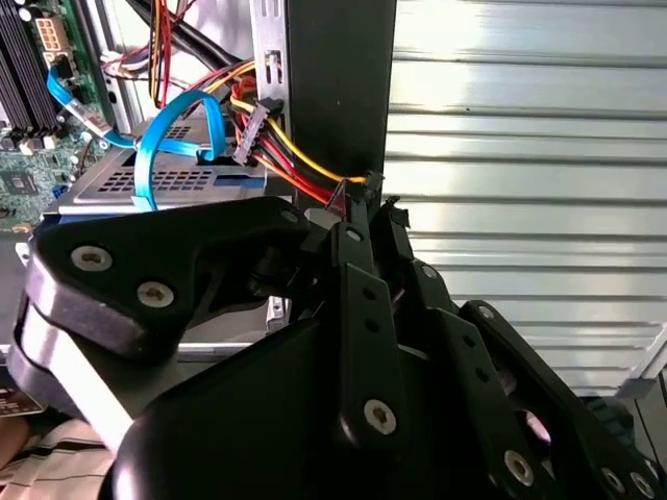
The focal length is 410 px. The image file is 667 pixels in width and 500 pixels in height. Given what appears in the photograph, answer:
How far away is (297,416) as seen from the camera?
0.067 metres

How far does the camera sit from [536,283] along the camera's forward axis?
0.439m

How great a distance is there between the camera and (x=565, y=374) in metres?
0.525

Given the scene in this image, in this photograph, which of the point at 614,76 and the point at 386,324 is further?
the point at 614,76

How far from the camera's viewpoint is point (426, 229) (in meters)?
0.399

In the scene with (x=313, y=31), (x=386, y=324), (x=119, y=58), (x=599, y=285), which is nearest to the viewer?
(x=386, y=324)

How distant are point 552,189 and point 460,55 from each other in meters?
0.155

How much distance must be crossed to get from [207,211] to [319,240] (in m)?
0.035

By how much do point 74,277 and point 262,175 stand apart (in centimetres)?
18.3

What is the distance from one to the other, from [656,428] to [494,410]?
2.628ft

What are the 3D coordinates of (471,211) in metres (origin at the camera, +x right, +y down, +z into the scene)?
(0.132, -0.034, 0.387)

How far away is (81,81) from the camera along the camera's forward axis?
0.294m

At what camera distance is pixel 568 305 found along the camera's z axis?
0.457m

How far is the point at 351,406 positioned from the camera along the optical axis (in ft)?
0.210

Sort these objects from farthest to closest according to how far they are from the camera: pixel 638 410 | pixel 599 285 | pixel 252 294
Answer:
pixel 638 410, pixel 599 285, pixel 252 294

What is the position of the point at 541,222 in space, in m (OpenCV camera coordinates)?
(0.201, -0.024, 0.394)

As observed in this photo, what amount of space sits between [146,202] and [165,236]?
0.111 metres

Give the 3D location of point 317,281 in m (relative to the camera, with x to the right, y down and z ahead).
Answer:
(-0.004, 0.009, 0.113)

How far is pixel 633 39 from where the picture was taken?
30.1 cm

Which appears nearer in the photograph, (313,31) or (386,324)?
(386,324)

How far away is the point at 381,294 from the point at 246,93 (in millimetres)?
106

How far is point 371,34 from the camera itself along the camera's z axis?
14.0 cm

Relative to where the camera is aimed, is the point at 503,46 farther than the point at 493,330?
Yes
